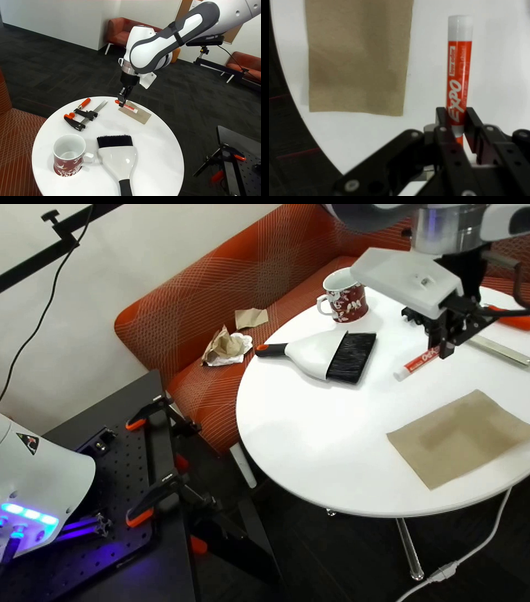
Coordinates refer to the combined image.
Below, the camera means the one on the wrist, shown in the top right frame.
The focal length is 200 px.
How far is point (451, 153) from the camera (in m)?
0.096
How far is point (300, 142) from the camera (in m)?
1.045
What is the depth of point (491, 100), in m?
0.244
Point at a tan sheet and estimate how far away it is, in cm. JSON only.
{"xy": [359, 59], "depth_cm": 21.9}
